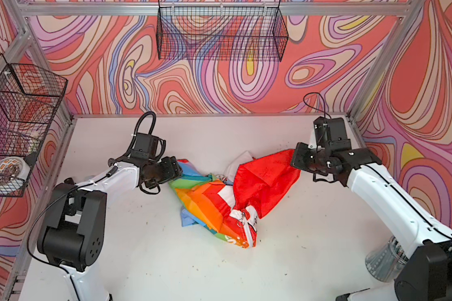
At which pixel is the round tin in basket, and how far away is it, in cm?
(10, 172), 71.7 cm
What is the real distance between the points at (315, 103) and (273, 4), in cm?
48.7
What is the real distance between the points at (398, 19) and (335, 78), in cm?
26.8
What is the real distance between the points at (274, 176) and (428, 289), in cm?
46.6
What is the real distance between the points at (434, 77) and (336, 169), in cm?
50.5
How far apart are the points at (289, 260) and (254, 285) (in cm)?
12.8
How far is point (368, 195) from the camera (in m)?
0.55
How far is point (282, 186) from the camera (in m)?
0.86
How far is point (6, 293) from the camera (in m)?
0.85
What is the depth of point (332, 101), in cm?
122.9
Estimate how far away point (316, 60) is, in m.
1.07
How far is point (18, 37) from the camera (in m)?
0.93
